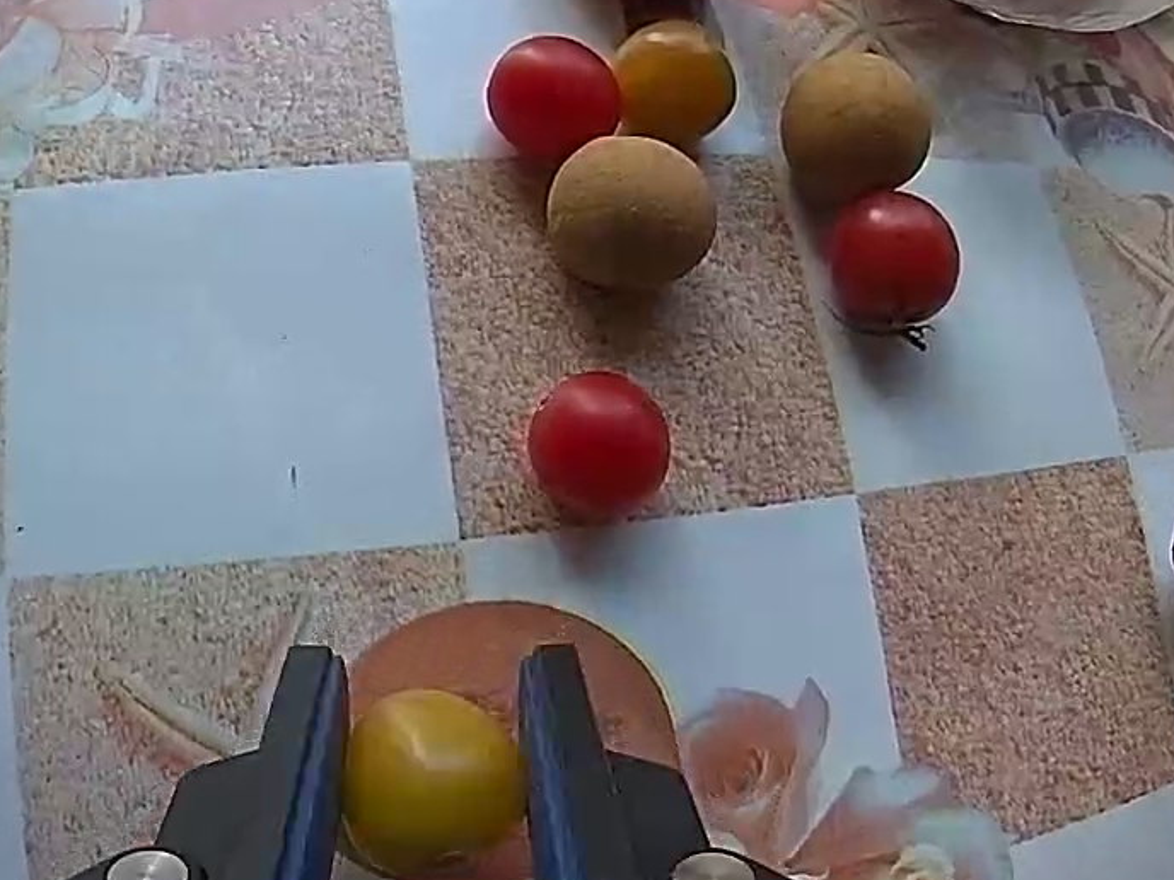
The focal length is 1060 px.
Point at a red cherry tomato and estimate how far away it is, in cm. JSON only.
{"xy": [598, 437], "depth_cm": 14.3}
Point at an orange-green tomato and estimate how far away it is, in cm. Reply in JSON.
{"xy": [437, 776], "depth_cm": 11.1}
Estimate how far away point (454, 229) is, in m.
0.17
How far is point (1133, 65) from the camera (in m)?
0.21
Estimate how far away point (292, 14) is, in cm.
17.8
